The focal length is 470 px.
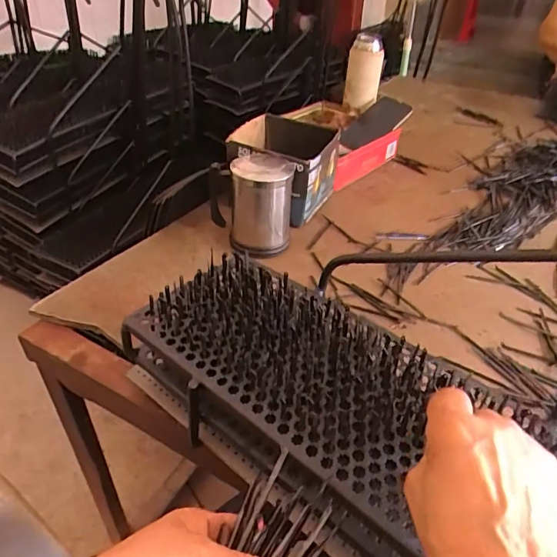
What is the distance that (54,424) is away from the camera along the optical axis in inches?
46.52

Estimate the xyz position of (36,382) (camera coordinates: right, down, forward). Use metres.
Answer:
(-0.639, 0.275, 1.231)

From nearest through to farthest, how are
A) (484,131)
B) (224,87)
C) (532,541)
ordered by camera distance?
(532,541), (484,131), (224,87)

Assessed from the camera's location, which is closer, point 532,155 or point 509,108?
point 532,155

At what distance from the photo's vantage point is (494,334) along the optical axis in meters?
0.526

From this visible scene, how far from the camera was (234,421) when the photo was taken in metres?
0.350

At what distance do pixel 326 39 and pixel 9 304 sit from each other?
1286mm

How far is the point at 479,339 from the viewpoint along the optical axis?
0.516m

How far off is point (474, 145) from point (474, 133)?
3.60 inches

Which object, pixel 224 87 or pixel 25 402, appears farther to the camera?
pixel 224 87

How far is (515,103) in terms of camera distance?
1.142m

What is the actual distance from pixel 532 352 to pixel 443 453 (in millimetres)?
356

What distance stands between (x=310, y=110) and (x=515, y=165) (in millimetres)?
419

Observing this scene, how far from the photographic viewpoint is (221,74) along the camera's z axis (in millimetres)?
1460

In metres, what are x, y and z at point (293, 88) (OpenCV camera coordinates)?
(0.048, -0.609, 1.498)

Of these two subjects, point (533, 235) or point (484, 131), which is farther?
point (484, 131)

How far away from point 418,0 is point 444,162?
6.316 feet

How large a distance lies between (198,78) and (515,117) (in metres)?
0.898

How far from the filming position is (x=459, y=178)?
0.778 meters

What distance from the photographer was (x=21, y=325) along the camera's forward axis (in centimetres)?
134.0

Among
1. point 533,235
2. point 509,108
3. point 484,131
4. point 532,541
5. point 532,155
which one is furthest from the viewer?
point 509,108

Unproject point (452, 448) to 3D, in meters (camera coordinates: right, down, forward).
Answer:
(0.078, 0.076, 0.208)

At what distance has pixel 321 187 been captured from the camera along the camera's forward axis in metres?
0.691
